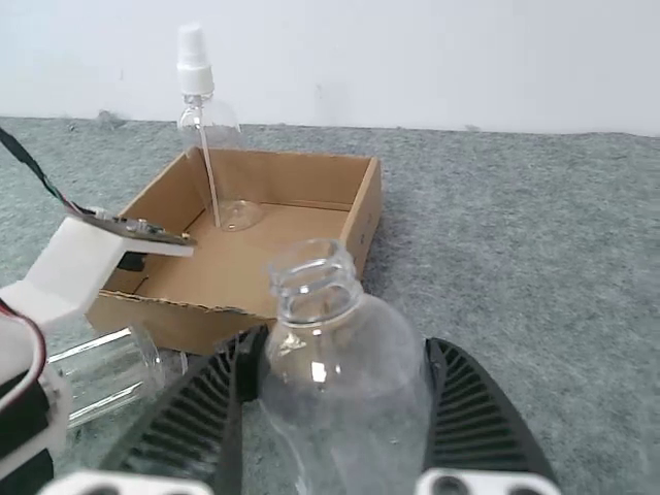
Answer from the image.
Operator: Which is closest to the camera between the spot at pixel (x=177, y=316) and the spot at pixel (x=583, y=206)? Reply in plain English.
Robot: The spot at pixel (x=177, y=316).
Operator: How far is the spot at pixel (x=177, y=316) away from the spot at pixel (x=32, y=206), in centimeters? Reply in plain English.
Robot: About 27.4 centimeters, straight-line.
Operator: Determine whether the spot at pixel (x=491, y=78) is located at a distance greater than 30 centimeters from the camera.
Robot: yes
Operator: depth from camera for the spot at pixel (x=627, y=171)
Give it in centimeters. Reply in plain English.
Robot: Looks like 39.0 centimeters.
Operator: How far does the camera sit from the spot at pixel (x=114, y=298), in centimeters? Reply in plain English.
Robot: The depth is 26.5 centimeters.
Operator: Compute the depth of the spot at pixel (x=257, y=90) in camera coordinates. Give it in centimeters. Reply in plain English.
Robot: It's roughly 49.0 centimeters from the lens.
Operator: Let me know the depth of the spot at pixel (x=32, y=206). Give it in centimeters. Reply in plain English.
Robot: Approximately 43.2 centimeters.
